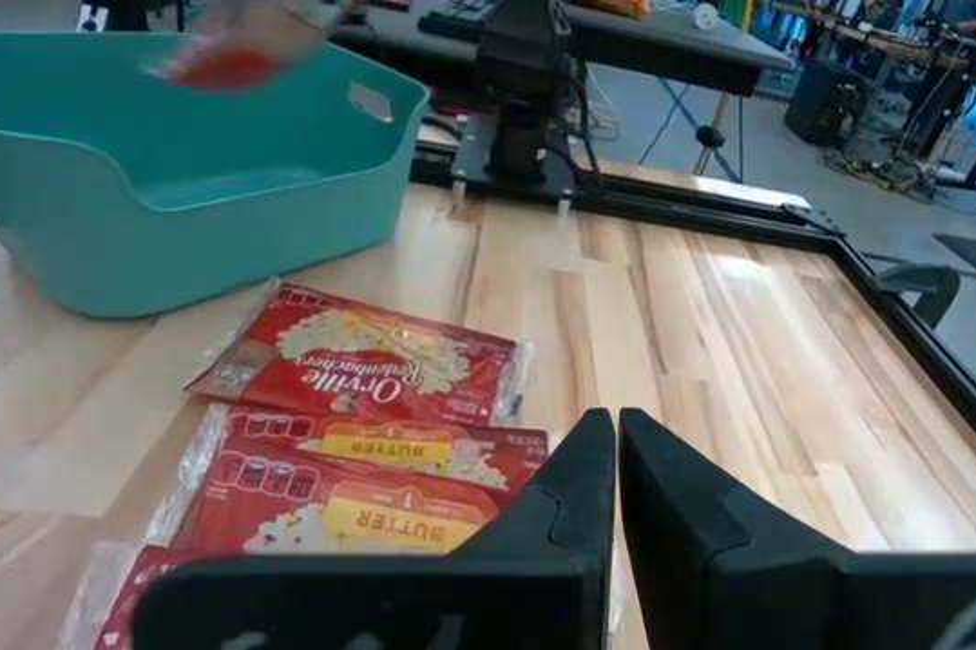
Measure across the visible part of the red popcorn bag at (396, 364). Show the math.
Real size ≈ 17.2 cm
Endpoints: (234, 337), (521, 385)
Size in the image = √((521 - 234)² + (385 - 337)²) = 291 px
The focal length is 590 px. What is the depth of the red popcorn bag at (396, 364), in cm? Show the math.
Depth = focal length · real size / size in the image = 590 · 17.2 / 291 = 34.9 cm
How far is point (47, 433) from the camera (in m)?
0.28
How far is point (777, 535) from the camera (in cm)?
6.1
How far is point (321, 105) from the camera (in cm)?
51.5
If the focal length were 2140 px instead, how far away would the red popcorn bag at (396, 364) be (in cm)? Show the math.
Depth = focal length · real size / size in the image = 2140 · 17.2 / 291 = 126.5 cm
